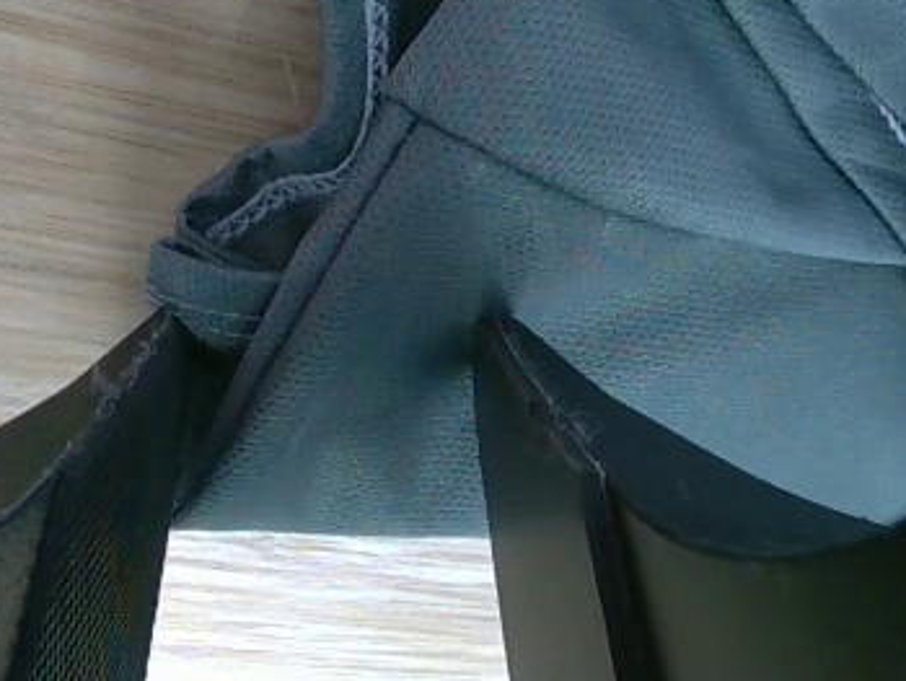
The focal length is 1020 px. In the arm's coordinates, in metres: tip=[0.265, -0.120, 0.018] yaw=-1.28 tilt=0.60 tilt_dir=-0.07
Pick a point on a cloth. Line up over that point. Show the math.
Cloth: at (790, 112)
Going straight down, the gripper lands at: (336, 339)
Gap right in the picture ≈ 0.072 m
Gap up in the picture ≈ 0.031 m
Picture right, in the arm's axes = (cos(yaw), sin(yaw)) = (cos(-1.28), sin(-1.28)) = (0.287, -0.958)
Picture up, in the arm's axes = (-sin(yaw), cos(yaw)) = (0.958, 0.287)
Move = gap right × picture right + gap up × picture up = 0.072 × (0.287, -0.958) + 0.031 × (0.958, 0.287) = (0.050, -0.060) m
Target = tip + move = (0.265, -0.120) + (0.050, -0.060) = (0.315, -0.180) m
Distance to move = √(0.050² + (-0.060)²) = 0.078 m
Lined up already (within 0.02 m)? 0.078 ≥ 0.02, so no
